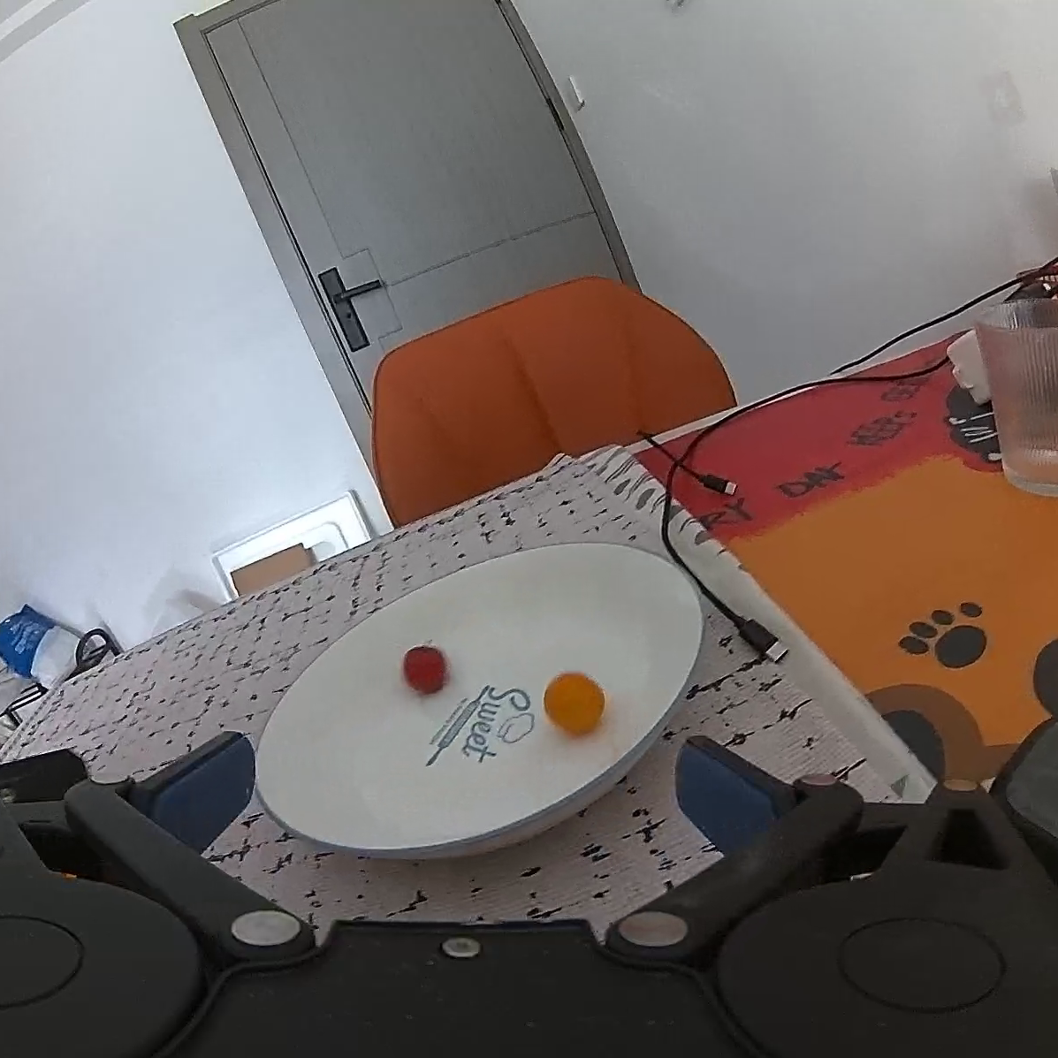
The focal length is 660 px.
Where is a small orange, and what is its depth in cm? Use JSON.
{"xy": [573, 697], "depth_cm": 25.8}
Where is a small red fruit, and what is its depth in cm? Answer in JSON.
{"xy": [425, 666], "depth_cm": 33.4}
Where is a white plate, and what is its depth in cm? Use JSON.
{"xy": [366, 764], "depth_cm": 30.1}
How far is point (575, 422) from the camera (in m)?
0.86
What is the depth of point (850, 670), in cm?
23.8
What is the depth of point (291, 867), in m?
0.26
